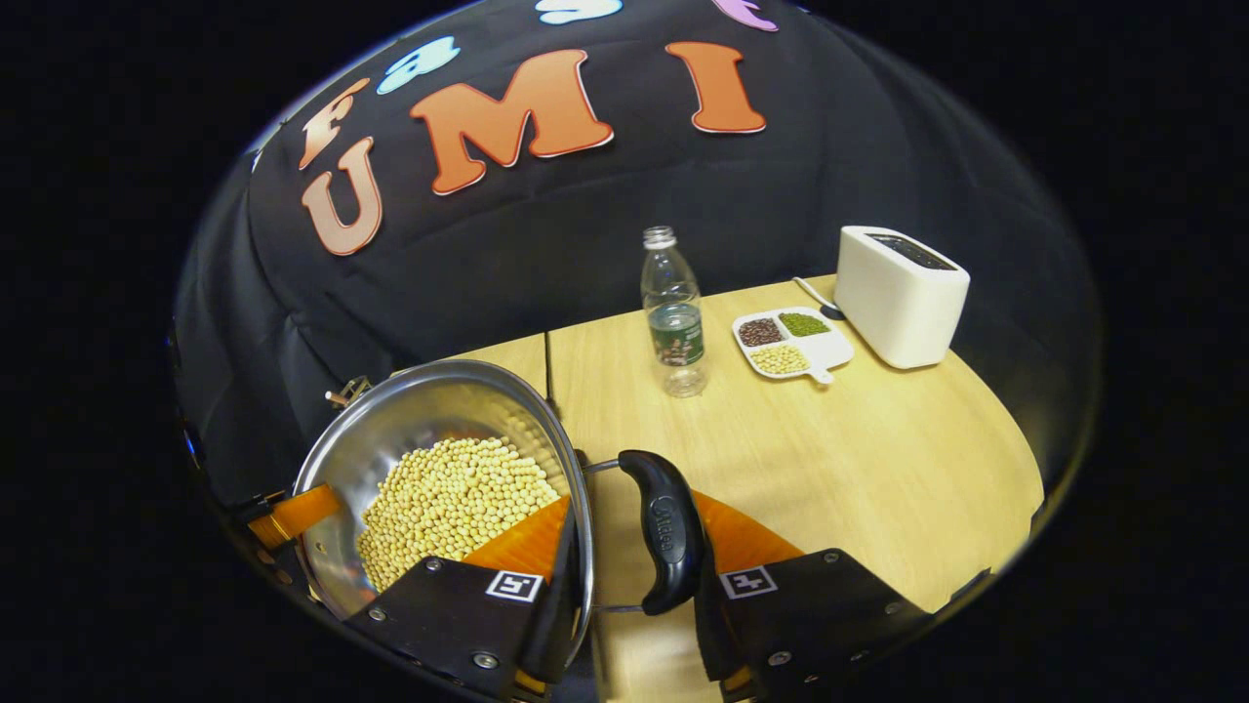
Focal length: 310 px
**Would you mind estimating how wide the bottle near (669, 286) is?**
2.2 inches.

